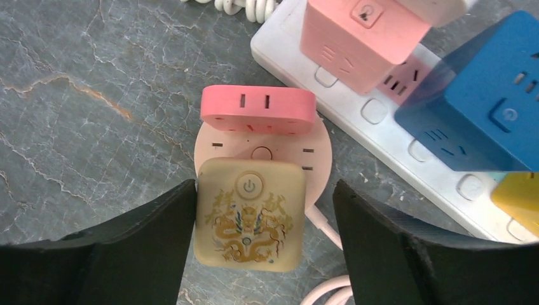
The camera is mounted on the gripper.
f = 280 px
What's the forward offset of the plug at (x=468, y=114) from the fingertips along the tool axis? 16 mm.
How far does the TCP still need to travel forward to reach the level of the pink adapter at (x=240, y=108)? 26 mm.
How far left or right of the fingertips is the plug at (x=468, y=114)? 98 mm right.
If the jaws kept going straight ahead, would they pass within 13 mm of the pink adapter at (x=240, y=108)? No.
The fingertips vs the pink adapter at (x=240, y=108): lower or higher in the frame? Lower.
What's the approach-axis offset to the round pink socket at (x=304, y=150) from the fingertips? 44 mm.
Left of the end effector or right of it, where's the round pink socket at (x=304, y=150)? Right.
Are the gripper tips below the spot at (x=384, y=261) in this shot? No.
